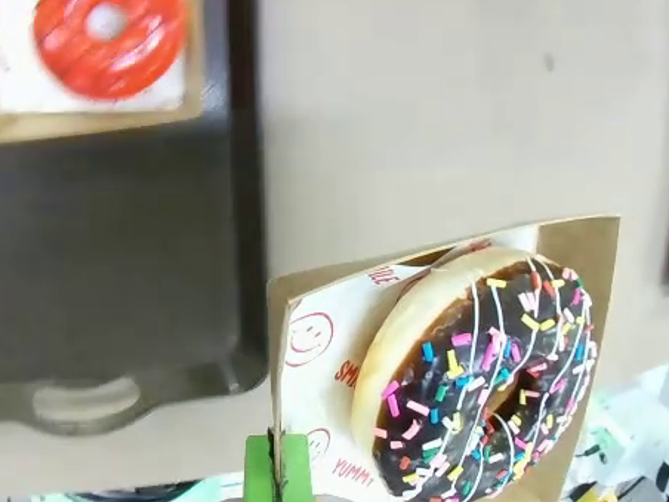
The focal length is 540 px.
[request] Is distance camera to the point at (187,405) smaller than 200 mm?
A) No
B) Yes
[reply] A)
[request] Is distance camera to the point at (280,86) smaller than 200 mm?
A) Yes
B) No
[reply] B)
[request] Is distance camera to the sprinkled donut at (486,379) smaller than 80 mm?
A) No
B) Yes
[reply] A)
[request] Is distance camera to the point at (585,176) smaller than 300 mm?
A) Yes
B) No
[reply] B)
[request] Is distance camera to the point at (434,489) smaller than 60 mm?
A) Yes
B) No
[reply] B)
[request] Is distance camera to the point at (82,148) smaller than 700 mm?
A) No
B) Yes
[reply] B)
